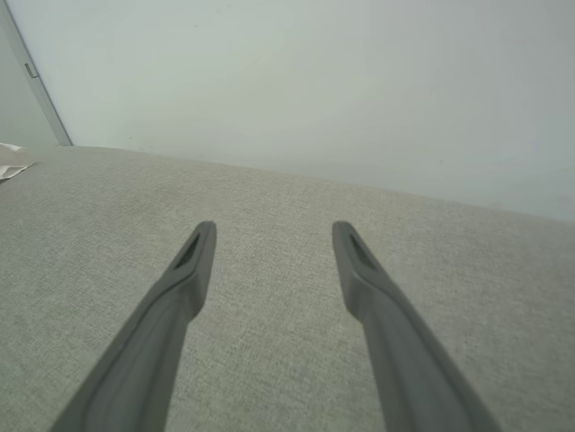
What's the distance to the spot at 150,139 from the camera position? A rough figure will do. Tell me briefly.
Depth: 26 inches.
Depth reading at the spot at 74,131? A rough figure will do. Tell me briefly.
31 inches or so.
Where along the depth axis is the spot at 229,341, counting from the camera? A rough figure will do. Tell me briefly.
The camera is 7 inches from the spot at 229,341.
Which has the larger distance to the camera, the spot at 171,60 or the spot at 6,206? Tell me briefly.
I think the spot at 171,60.
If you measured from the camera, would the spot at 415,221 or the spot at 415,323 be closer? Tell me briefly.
The spot at 415,323, it seems.
